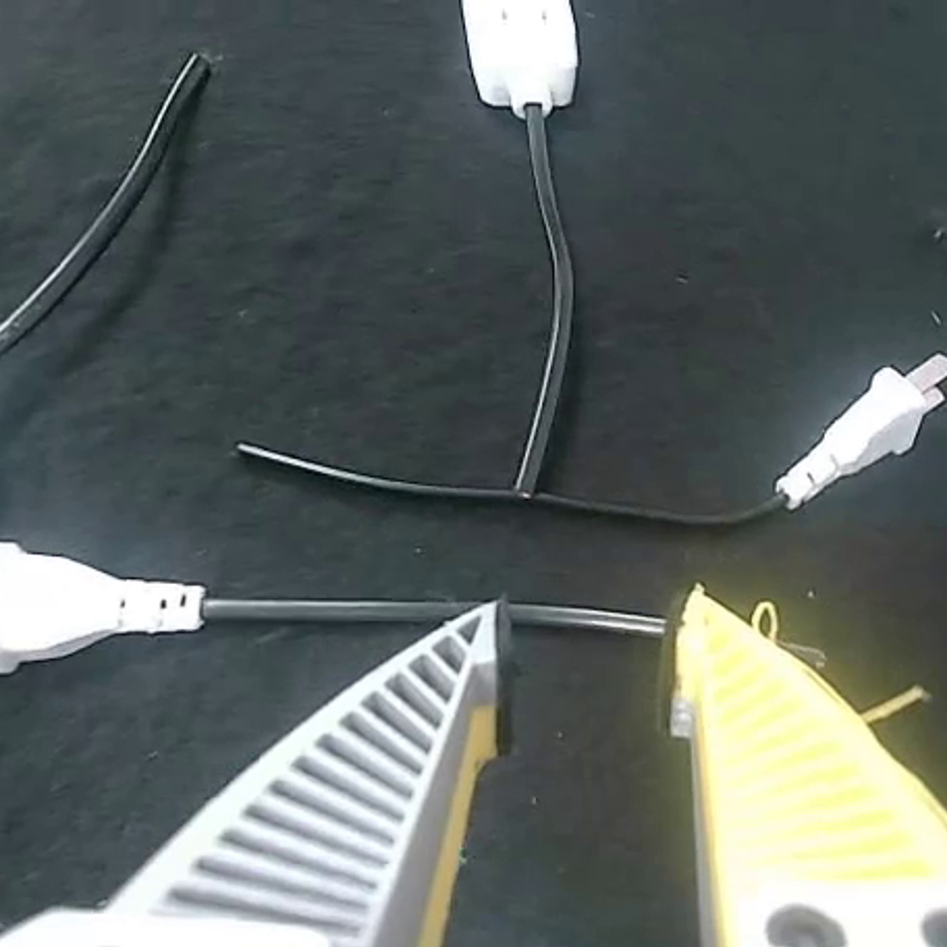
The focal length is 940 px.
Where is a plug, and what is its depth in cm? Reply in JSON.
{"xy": [881, 426], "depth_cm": 22.8}
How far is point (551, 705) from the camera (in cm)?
19.7
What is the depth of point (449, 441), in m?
0.23
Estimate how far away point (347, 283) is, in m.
0.25
